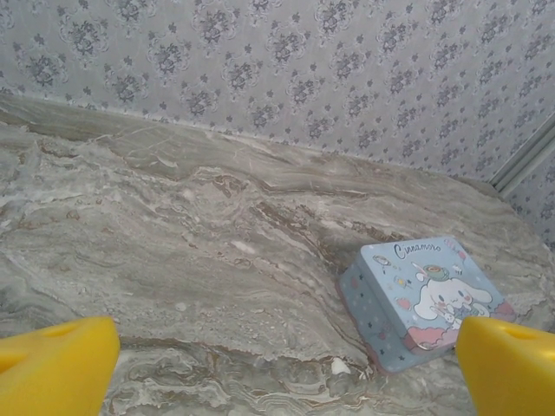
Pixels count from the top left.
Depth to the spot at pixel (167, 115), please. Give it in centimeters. About 59 centimeters.
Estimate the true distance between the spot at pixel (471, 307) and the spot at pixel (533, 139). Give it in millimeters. About 630 millimeters.
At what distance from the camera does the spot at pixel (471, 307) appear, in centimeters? About 39 centimeters.
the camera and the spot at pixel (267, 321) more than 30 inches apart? No.
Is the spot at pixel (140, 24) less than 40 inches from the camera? Yes.
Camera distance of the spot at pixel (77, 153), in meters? About 0.46 meters.
